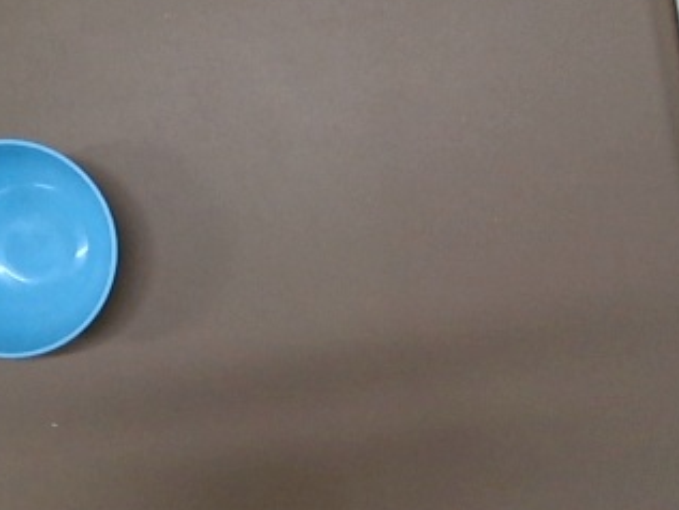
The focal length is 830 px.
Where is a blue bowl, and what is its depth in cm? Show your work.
Position in the image: (7, 232)
Edge pixels: (8, 140), (8, 356)
Span in pixels = 356 - 140 = 216 px
Real span: about 13.6 cm
Depth = focal length * real span / span in pixels = 830 * 13.6 / 216 = 52.3 cm
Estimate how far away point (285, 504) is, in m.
0.569
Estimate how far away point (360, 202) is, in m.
0.555
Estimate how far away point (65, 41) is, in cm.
55.3
